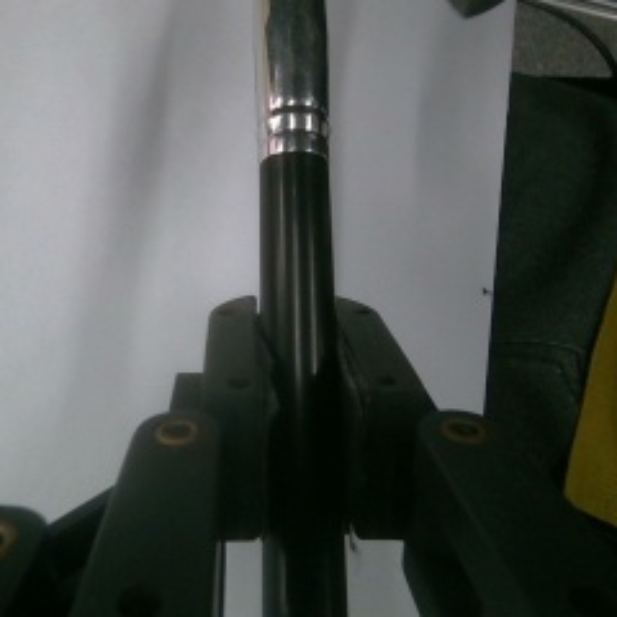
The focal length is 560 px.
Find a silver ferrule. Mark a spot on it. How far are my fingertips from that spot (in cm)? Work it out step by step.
Where the fingertips would meet: pixel (284, 346), depth ≈ 11.4 cm
Silver ferrule: pixel (291, 47), depth ≈ 8.5 cm
Forward = object depth − fingertip depth = 8.5 − 11.4 = -2.9 cm
Right of the fingertips ≈ -0.1 cm
Down from the fingertips ≈ -4.8 cm
Straight-line distance = √(forward² + right² + down²) = √((-2.9)² + (-0.1)² + (-4.8)²) = 5.6 cm
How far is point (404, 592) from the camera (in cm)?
12.6
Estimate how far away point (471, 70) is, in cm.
18.2
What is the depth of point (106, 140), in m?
0.161
